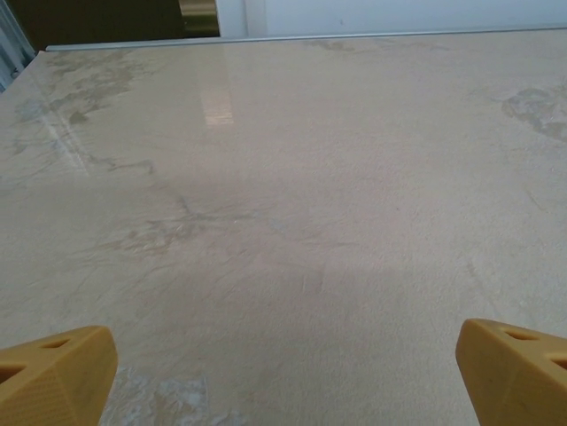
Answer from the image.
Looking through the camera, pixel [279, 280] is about 189 mm away.
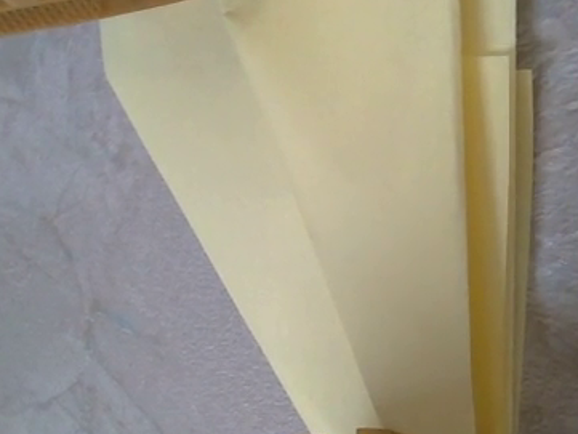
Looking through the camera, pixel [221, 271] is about 121 mm away.
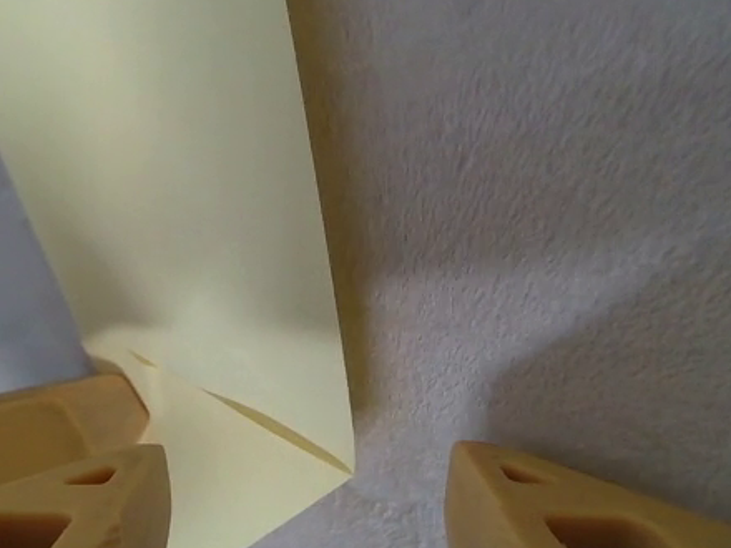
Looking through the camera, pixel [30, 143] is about 141 mm away.
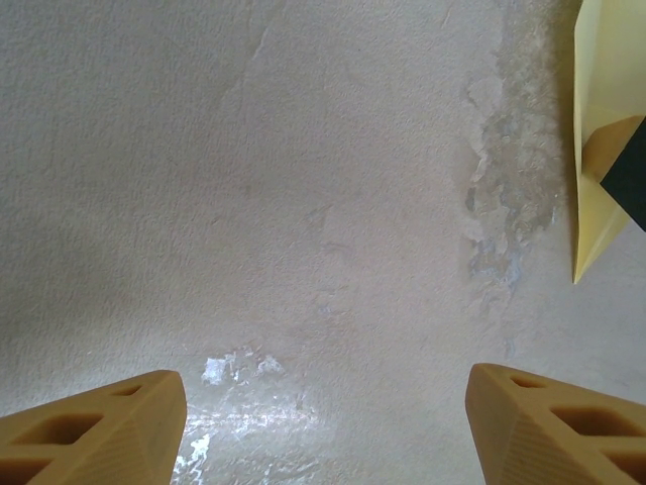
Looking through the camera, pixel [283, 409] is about 147 mm away.
